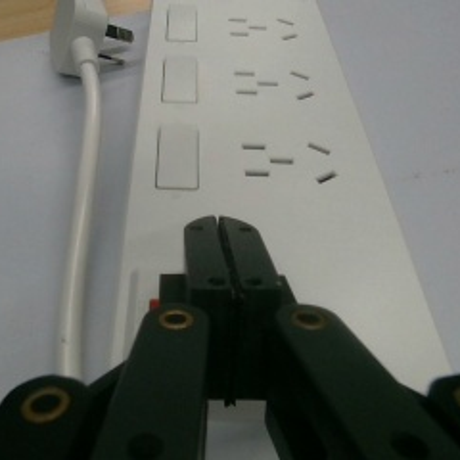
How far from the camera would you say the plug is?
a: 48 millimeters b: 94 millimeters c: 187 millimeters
c
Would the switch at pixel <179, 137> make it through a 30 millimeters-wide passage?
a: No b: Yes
b
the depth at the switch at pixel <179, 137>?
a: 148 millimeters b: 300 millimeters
a
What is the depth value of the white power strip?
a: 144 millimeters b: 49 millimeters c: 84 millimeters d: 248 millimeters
a
